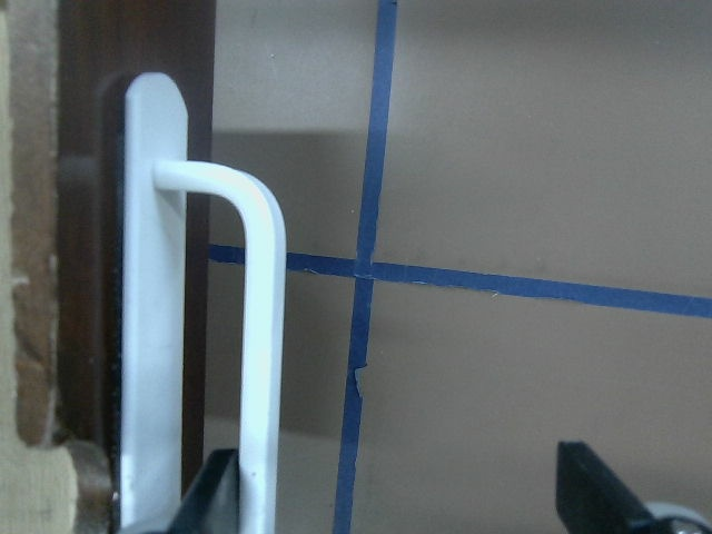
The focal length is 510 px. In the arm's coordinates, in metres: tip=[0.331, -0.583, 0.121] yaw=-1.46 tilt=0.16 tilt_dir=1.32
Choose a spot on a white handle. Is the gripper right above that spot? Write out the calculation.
White handle: pixel (159, 172)
Going straight down, the gripper lands at: (414, 366)
Offset right in the image ≈ -0.058 m
Offset up in the image ≈ 0.086 m
Image right, in the arm's axes = (cos(yaw), sin(yaw)) = (cos(-1.46), sin(-1.46)) = (0.111, -0.994)
Image up, in the arm's axes = (-sin(yaw), cos(yaw)) = (0.994, 0.111)
Move = offset right × image right + offset up × image up = -0.058 × (0.111, -0.994) + 0.086 × (0.994, 0.111) = (0.079, 0.067) m
Goal = tip + move = (0.331, -0.583) + (0.079, 0.067) = (0.410, -0.516) m
Distance to move = √(0.079² + 0.067²) = 0.104 m
Lined up (within 0.02 m)? 0.104 ≥ 0.02, so no
